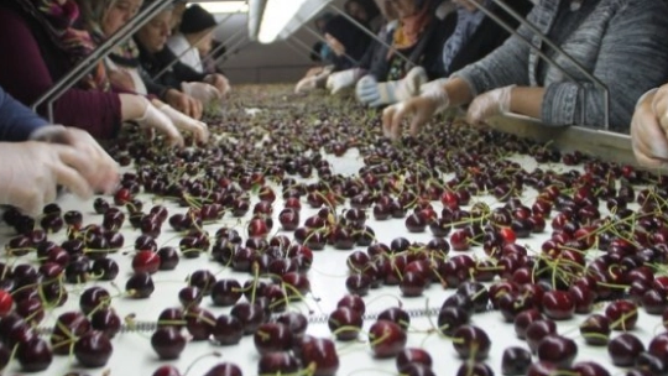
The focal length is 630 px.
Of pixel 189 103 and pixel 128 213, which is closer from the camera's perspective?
pixel 128 213

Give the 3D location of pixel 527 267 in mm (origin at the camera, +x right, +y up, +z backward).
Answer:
(313, -129, -1025)

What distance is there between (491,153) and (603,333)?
1.56m

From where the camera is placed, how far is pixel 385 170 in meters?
1.98

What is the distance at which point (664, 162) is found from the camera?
1.58 meters

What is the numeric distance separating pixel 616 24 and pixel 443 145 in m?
0.78

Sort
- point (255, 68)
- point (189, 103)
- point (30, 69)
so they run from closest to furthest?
point (30, 69) < point (189, 103) < point (255, 68)

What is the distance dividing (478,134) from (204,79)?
14.7ft

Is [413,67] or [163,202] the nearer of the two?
[163,202]

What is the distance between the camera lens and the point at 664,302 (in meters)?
0.88

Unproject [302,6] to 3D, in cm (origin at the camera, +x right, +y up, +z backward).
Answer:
(-17, 96, -334)

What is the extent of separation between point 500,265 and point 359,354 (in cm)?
36

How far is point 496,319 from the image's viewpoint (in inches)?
34.8

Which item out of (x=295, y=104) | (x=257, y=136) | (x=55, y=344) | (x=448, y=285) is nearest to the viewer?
(x=55, y=344)

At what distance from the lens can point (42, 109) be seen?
227cm

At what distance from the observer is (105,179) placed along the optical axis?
1.35 meters

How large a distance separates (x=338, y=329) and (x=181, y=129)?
2.42 metres

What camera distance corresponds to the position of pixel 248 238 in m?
1.32

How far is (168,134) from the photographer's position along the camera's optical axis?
2666mm

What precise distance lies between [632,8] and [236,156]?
1534mm

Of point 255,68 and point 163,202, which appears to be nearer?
point 163,202

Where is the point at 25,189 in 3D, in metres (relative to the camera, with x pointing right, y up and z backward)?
(-0.58, 0.00, -1.20)

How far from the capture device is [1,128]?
177 cm
